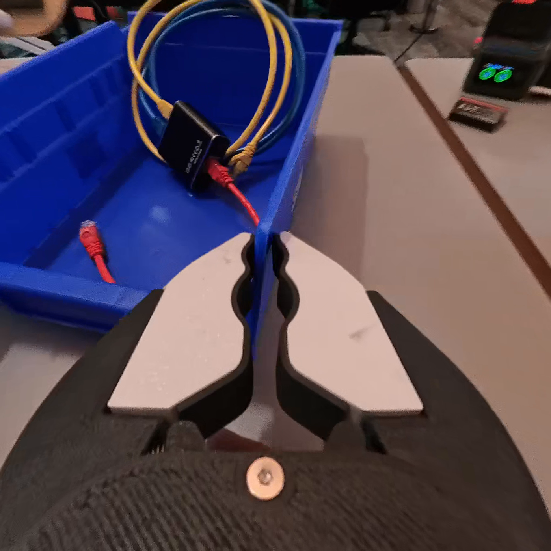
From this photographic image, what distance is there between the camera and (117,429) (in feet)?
0.200

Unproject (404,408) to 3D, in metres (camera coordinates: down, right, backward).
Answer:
(0.026, 0.026, -0.067)

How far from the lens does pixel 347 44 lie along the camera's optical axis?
2008 millimetres

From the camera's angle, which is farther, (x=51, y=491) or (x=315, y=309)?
(x=315, y=309)

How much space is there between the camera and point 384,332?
8.3 cm

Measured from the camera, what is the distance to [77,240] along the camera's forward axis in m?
0.241

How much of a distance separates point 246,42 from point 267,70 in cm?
3.0

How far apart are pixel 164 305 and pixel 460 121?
422 mm

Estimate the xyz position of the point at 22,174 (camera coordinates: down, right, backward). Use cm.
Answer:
(-7.2, -17.9, -21.4)

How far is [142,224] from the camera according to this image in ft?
0.829

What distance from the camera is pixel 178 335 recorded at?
0.262ft

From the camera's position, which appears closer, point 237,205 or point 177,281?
point 177,281

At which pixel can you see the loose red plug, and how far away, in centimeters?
(90, 235), 23.1 centimeters

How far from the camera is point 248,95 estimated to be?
1.052 ft

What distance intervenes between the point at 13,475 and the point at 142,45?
0.365m

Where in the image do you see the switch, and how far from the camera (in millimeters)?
[192,149], 255 millimeters

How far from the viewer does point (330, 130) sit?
13.96 inches

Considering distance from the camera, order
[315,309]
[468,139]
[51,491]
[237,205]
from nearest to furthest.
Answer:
[51,491]
[315,309]
[237,205]
[468,139]

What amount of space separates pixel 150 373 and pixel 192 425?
0.66 inches
